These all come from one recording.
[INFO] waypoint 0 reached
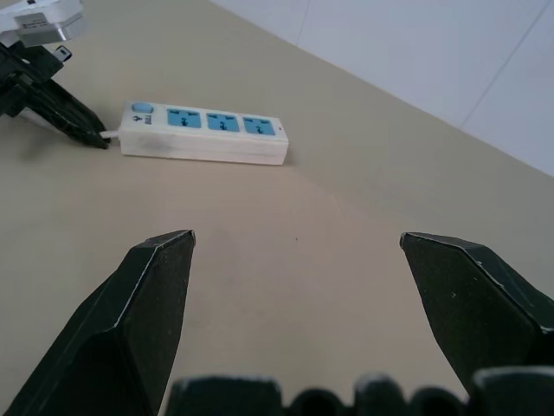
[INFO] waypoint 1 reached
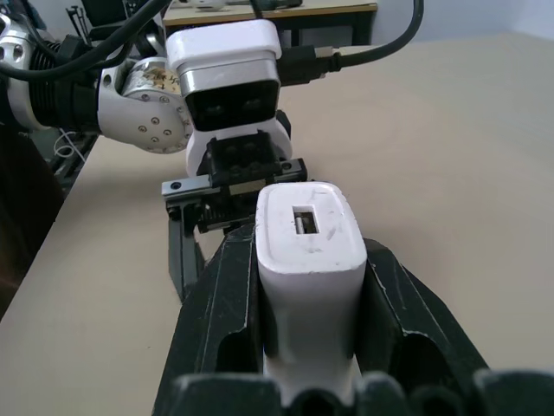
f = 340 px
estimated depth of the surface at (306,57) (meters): 0.165
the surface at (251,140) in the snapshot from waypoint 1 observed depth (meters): 0.181
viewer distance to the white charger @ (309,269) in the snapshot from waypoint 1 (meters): 0.064
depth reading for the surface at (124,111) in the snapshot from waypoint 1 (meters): 0.237
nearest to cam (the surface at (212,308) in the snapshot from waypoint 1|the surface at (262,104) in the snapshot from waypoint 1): surface at (212,308) in the snapshot from waypoint 1
